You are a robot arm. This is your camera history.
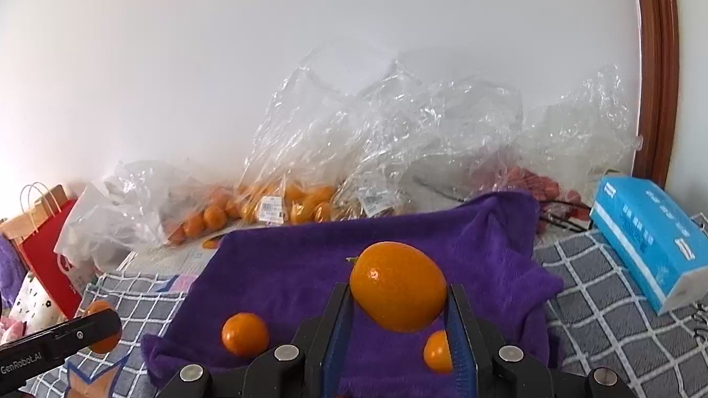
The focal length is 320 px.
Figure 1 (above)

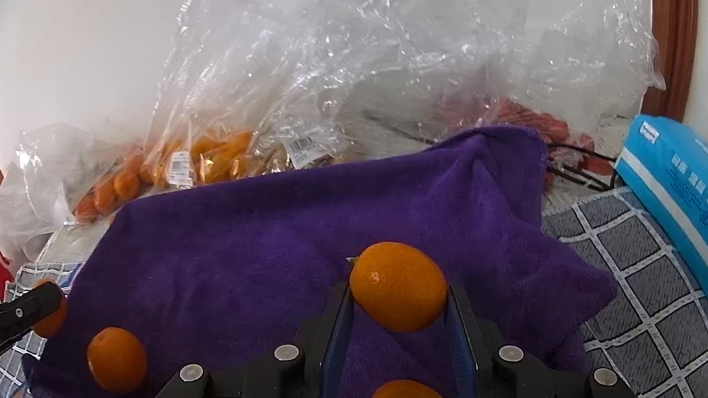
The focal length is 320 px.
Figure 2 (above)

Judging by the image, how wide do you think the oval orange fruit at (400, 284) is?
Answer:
34 millimetres
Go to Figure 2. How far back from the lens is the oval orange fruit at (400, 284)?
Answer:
102 millimetres
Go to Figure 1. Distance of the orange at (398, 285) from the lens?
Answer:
103 millimetres
